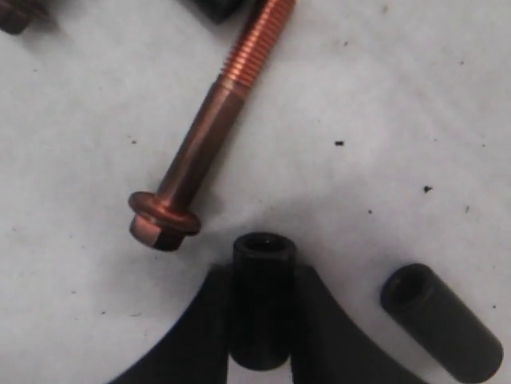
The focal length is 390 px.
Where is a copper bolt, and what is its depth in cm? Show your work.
Position in the image: (162, 223)
Opposite edges: (151, 247), (239, 37)
Span in pixels = √((239 - 151)² + (247 - 37)²) = 228 px
Actual span ≈ 5.8 cm
Depth = focal length × actual span / span in pixels = 390 × 5.8 / 228 = 9.9 cm
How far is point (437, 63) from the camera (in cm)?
10.9
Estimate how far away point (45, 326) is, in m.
0.12
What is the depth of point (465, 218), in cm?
12.2
